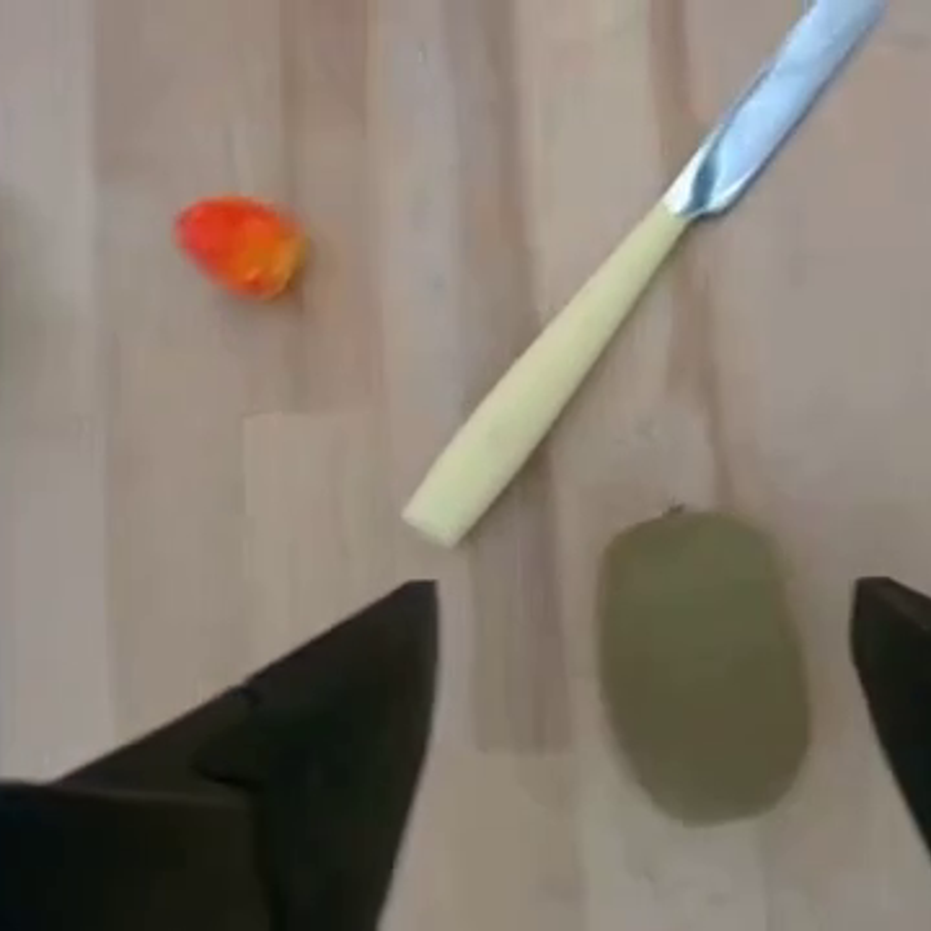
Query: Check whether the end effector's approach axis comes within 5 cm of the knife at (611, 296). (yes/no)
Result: Yes.
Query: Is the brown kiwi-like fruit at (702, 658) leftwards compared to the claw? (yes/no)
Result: No.
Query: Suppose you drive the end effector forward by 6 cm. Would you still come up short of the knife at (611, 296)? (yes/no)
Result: Yes.
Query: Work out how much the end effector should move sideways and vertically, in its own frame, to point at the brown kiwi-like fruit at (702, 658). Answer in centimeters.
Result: Right: 1.9 cm, down: 4.3 cm.
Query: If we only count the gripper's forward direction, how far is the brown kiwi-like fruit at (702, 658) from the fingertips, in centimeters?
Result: 5.6 cm.
